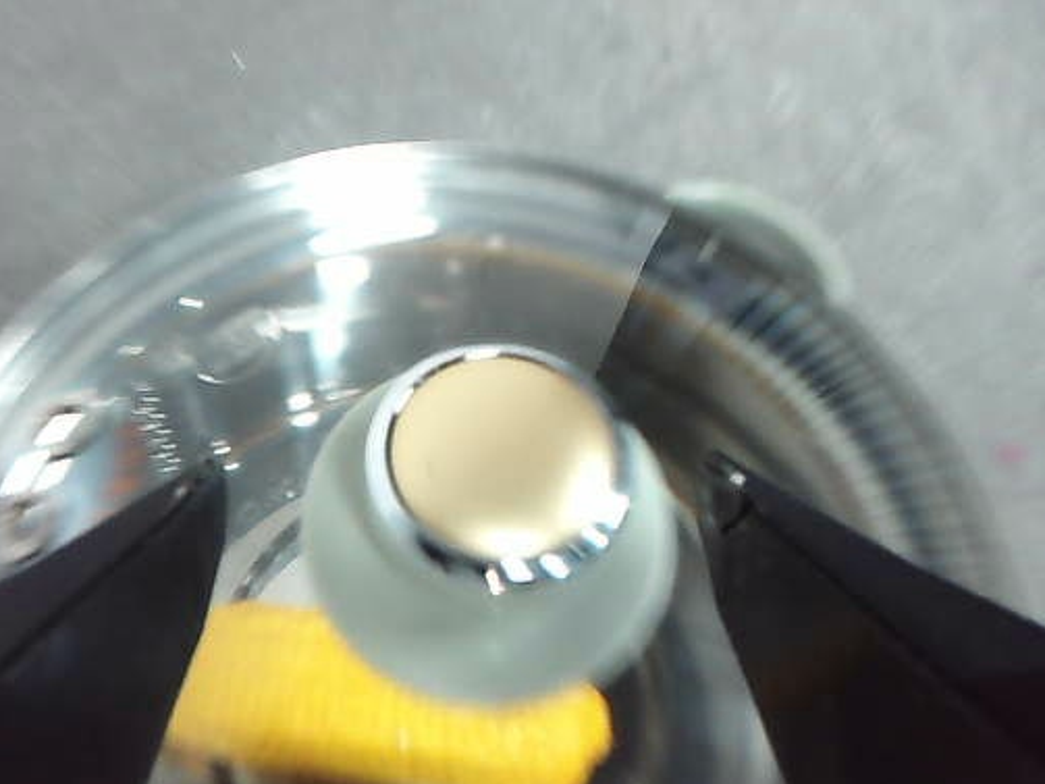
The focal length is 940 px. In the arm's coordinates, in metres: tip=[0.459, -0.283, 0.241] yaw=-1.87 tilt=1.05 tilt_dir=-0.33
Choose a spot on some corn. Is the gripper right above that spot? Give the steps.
Corn: at (277, 699)
Going straight down, the gripper lands at: (455, 574)
Offset right in the image ≈ -0.042 m
Offset up in the image ≈ 0.011 m (measured in the arm's xy plane; from this camera angle, the point appears below the landing spot)
Image right, in the arm's axes = (cos(yaw), sin(yaw)) = (cos(-1.87), sin(-1.87)) = (-0.295, -0.956)
Image up, in the arm's axes = (-sin(yaw), cos(yaw)) = (0.956, -0.295)
Move = offset right * image right + offset up * image up = -0.042 * (-0.295, -0.956) + 0.011 * (0.956, -0.295) = (0.023, 0.037) m
Target = tip + move = (0.459, -0.283) + (0.023, 0.037) = (0.482, -0.246) m
Length of the move = sqrt(0.023^2 + 0.037^2) = 0.044 m
Lined up (within 0.02 m)? 0.044 >= 0.02, so no
